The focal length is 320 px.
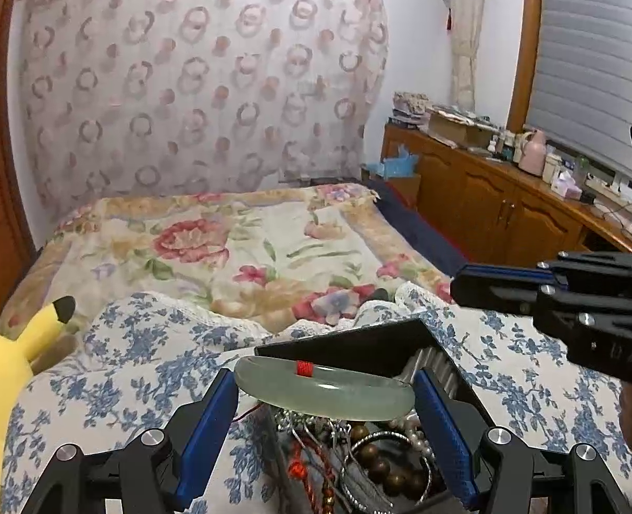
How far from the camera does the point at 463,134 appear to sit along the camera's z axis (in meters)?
1.539

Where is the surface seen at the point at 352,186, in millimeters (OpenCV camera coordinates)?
(169, -330, 1460)

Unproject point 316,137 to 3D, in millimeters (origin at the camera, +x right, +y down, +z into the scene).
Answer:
(-1, -792, 2018)

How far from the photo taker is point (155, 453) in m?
0.062

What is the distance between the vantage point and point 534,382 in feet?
0.810

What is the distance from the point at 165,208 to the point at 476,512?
1290mm

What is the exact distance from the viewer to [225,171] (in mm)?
1935

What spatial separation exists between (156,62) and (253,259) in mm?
1444

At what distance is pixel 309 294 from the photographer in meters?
0.764

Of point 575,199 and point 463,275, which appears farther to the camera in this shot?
point 575,199

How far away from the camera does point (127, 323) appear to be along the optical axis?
54.8 cm

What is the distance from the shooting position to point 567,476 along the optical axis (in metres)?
0.047

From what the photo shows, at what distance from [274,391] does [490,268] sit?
4.83 inches

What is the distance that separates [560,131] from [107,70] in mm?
2585

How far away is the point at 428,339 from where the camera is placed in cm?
22.5

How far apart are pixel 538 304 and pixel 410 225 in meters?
1.113

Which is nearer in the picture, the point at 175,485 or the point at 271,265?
the point at 175,485

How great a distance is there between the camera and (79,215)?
0.983 meters

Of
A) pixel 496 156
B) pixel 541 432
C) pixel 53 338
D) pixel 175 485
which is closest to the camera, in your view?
pixel 175 485

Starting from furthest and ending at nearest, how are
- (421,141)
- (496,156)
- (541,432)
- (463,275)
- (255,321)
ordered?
(421,141) > (496,156) > (255,321) > (541,432) > (463,275)

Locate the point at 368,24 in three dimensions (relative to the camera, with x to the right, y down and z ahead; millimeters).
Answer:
(320, -1545, 1687)

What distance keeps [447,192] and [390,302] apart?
1251 millimetres

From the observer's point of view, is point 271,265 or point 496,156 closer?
point 271,265
